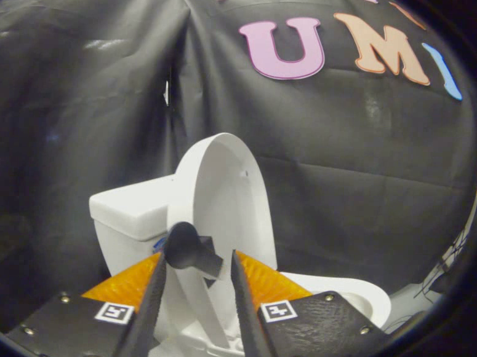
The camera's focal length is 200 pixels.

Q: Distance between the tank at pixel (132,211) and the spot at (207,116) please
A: 0.646 meters.
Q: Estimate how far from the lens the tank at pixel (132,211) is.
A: 0.190 meters.
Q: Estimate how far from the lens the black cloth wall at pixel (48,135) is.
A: 0.321 meters.
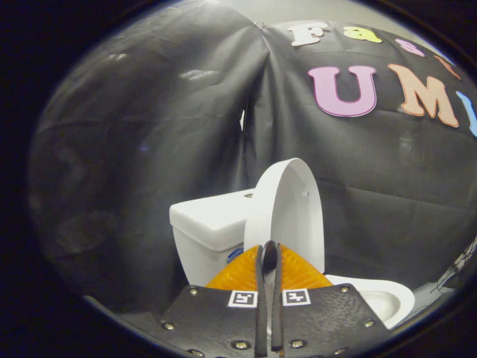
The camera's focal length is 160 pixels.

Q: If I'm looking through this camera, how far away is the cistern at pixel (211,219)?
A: 0.189 meters.
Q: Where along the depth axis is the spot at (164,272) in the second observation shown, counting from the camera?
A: 0.429 meters.
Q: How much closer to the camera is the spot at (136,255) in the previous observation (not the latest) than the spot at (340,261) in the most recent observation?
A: 0.354 meters.
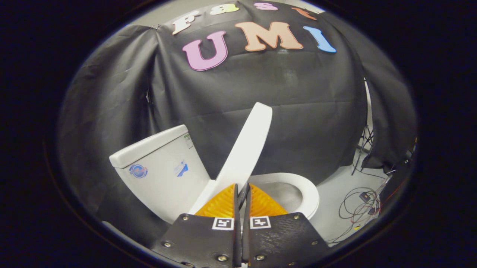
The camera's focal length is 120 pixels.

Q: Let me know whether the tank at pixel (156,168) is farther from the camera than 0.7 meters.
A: Nope.
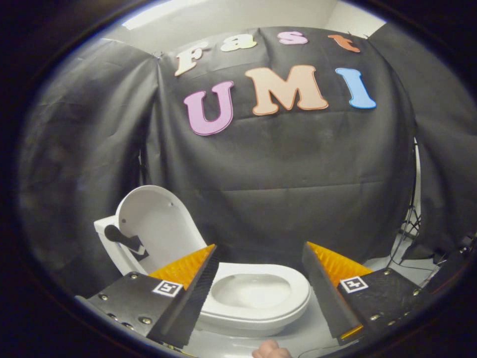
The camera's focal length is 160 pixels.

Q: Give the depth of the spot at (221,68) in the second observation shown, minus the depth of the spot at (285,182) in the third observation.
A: 0.108 meters.
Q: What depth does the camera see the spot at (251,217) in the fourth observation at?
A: 0.798 meters.
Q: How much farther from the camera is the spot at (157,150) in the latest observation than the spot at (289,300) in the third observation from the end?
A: 0.849 meters.
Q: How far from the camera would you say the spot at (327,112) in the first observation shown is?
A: 0.622 meters.
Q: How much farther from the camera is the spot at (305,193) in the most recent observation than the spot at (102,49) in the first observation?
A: 0.300 meters.
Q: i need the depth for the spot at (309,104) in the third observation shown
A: 0.595 meters.
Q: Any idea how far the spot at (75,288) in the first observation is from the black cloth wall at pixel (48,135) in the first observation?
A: 0.497 meters.
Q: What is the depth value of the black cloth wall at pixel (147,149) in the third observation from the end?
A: 0.438 meters.
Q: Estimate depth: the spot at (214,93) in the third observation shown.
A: 0.678 meters.
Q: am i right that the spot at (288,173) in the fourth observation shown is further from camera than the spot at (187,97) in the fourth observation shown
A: Nope.
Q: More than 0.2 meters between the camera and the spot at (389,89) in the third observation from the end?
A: Yep.
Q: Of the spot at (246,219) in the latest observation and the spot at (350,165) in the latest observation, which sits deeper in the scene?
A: The spot at (246,219) in the latest observation.
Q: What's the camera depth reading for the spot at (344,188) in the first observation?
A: 0.635 meters.
